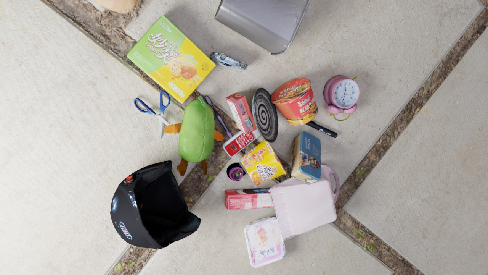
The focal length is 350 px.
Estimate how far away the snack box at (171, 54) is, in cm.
103.0
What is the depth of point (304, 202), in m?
1.200
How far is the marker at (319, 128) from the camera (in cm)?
124.8
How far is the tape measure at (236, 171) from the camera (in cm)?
118.4
